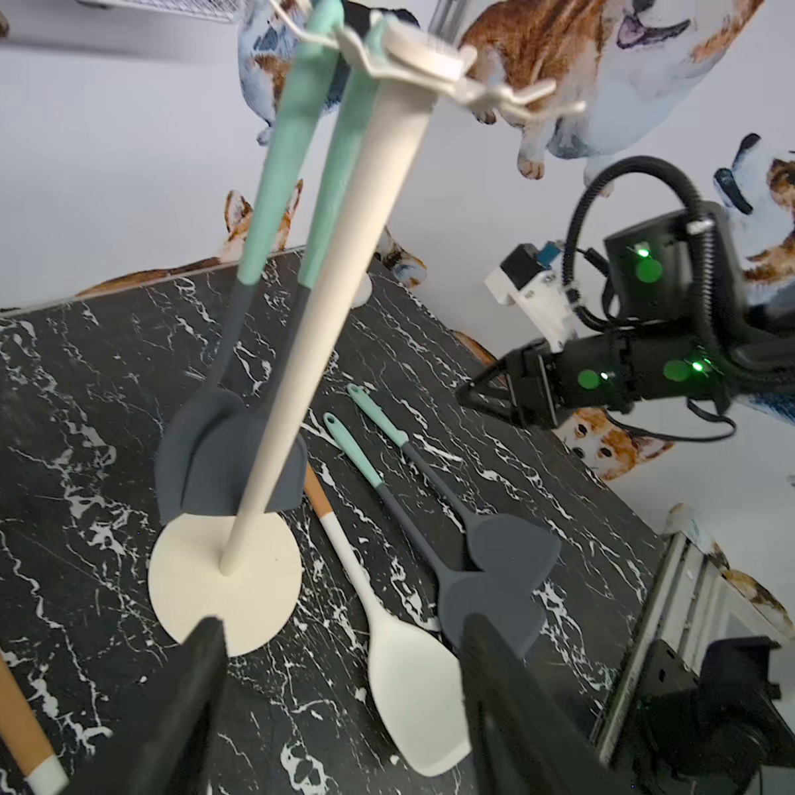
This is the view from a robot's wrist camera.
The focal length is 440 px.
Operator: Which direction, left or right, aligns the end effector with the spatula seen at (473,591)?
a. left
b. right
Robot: b.
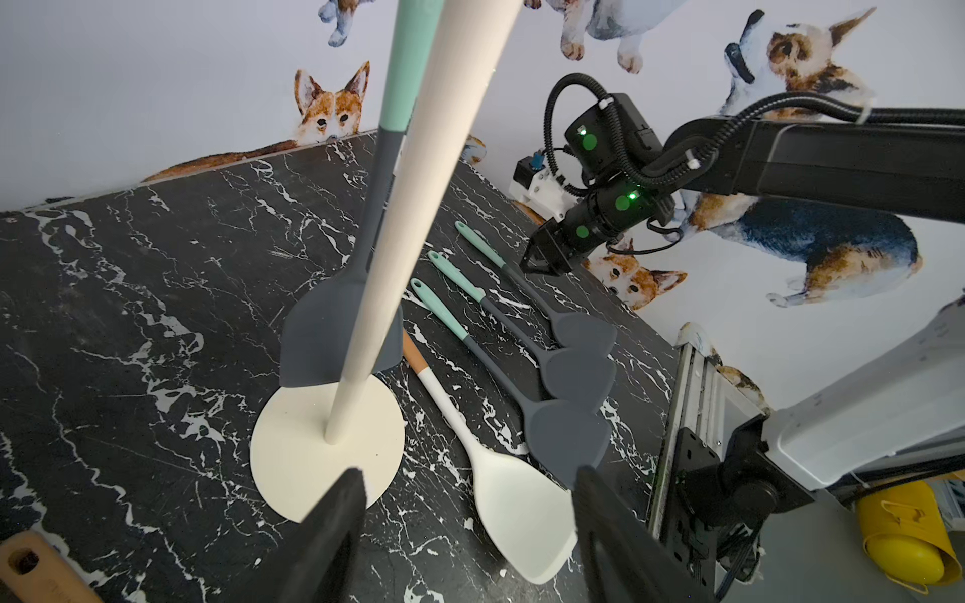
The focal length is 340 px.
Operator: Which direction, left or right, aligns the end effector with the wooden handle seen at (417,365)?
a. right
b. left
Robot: b.
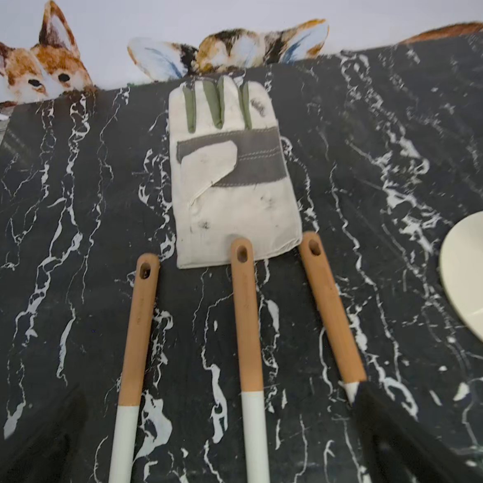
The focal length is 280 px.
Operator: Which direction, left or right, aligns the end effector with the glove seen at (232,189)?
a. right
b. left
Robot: a.
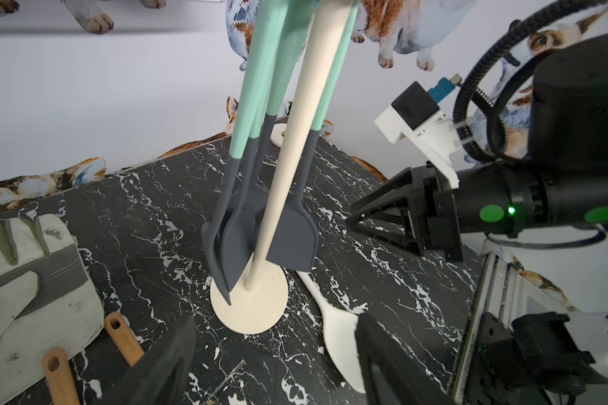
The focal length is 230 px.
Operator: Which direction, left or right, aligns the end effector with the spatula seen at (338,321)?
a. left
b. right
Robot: b.
